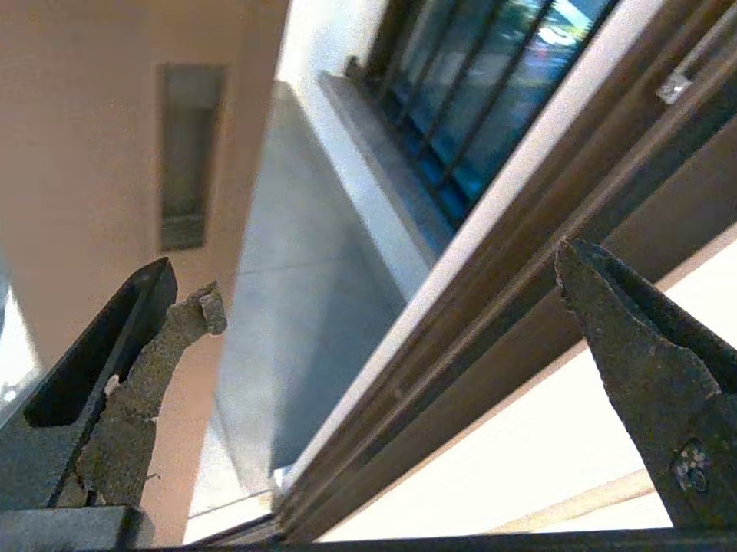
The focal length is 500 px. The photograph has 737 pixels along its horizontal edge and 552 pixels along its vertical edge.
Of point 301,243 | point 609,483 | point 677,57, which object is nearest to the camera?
point 677,57

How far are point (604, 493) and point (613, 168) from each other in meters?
0.299

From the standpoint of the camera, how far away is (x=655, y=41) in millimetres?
266

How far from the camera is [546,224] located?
1.149 ft

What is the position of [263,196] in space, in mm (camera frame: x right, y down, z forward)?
(-330, -249, 1548)

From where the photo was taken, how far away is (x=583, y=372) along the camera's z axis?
1.263ft

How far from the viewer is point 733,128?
25.7 cm

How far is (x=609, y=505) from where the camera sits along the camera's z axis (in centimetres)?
45.6

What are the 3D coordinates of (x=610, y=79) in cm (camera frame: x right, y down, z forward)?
(13.7, -11.1, 28.8)

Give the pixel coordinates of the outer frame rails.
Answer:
[533,254]

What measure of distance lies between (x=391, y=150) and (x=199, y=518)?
1041 millimetres

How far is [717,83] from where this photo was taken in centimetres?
25.3

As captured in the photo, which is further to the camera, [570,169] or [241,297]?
[241,297]

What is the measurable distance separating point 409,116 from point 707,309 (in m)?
1.165

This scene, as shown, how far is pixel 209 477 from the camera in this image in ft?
3.549

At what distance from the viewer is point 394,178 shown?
1.352 metres

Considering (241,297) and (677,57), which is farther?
(241,297)

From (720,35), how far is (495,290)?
0.714 feet
